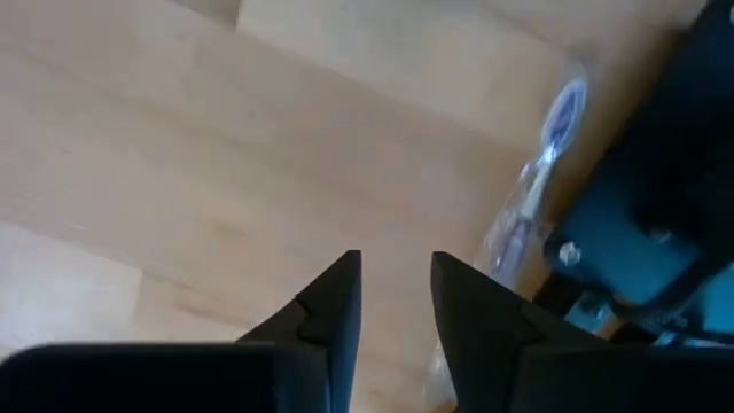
Prompt: Estimate the camera's range to point (x=536, y=273). Answer in a sentence.
Response: The depth of point (x=536, y=273) is 19.7 cm.

Prompt: Give me the range from the camera to point (x=90, y=59). Answer in a sentence.
Response: The camera is separated from point (x=90, y=59) by 16.9 cm.

Prompt: Estimate the distance from the camera to point (x=155, y=73). Answer in a sentence.
Response: The camera sees point (x=155, y=73) at a depth of 17.1 cm.

Prompt: Estimate the distance that separates point (x=155, y=73) and point (x=90, y=59). Answer in a sentence.
Response: The straight-line distance between point (x=155, y=73) and point (x=90, y=59) is 3.0 cm.

Prompt: How much distance separates the camera from point (x=242, y=140)? Answer in a sentence.
Response: Point (x=242, y=140) is at a depth of 18.0 cm.

Prompt: Calculate the distance from point (x=242, y=140) to point (x=531, y=313). Answer in a sentence.
Response: Measured point to point, point (x=242, y=140) and point (x=531, y=313) are 15.2 cm apart.

Prompt: Is it point (x=531, y=313) or point (x=194, y=176) that's closer to the camera? Answer in a sentence.
Response: Looking at point (x=531, y=313) and point (x=194, y=176), the camera sits closer to point (x=531, y=313).

